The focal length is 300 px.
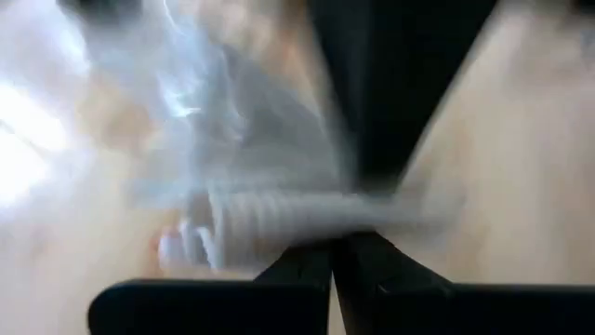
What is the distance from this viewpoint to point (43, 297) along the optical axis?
18.4 cm

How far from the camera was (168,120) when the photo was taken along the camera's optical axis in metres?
0.26

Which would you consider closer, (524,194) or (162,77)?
(524,194)

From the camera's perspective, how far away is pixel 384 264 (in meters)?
0.07

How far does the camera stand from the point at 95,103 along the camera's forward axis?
0.27m

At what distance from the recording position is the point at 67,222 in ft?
0.69

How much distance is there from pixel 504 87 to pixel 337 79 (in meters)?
0.28

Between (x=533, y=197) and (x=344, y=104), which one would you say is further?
(x=533, y=197)

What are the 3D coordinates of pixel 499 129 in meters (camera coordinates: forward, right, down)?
(0.258, 0.173, -0.035)

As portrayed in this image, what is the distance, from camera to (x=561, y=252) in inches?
7.81

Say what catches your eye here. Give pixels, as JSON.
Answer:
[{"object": "bandage", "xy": [270, 219]}]

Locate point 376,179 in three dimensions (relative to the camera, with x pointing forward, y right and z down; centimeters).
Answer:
(9.8, 2.5, 0.3)

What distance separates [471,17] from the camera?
74 millimetres

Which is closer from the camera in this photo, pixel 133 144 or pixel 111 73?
pixel 133 144

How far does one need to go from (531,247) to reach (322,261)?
0.20 m

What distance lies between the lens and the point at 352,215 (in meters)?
0.09

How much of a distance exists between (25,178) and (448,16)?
0.30 meters

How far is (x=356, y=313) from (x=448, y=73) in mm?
68
